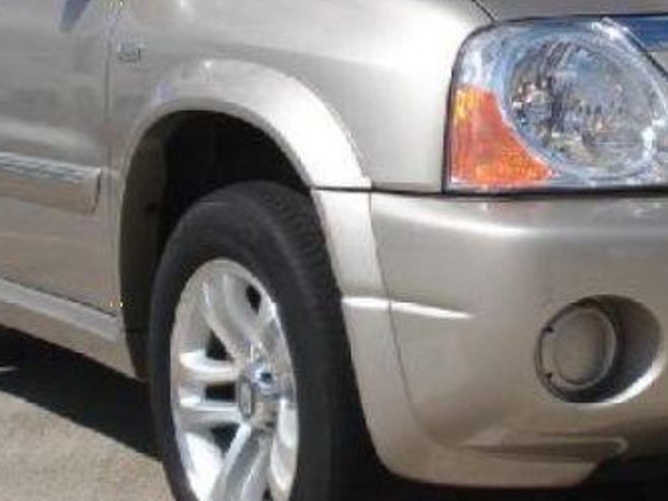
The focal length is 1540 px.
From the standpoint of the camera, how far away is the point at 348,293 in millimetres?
2810

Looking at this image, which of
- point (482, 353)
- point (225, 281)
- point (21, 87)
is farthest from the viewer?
point (21, 87)

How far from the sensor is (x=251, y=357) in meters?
3.23

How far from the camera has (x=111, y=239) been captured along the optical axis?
3.70 m

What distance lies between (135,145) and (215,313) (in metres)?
0.47

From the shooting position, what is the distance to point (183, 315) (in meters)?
3.41

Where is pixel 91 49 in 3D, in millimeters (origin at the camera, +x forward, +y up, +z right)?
(3725, 478, -571)

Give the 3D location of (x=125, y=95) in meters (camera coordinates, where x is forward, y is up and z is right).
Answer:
(3.56, 0.35, -0.47)

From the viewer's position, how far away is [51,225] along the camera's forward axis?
13.1ft

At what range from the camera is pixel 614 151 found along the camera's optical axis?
2.69 m

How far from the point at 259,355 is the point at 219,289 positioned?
0.19 meters

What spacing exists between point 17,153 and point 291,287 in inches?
55.6

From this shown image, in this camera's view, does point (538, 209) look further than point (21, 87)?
No

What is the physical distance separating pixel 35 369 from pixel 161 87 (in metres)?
2.71

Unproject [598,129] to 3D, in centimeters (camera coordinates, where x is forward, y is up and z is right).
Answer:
(270, 21, 47)

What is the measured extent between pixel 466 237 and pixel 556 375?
11.2 inches

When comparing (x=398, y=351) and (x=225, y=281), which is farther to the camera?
(x=225, y=281)

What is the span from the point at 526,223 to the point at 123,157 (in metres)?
1.29

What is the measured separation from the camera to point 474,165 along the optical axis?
267 centimetres

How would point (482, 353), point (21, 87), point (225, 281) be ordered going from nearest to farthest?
point (482, 353) < point (225, 281) < point (21, 87)

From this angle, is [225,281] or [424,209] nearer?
[424,209]

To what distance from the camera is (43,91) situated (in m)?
3.96

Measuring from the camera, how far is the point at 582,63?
2721 millimetres
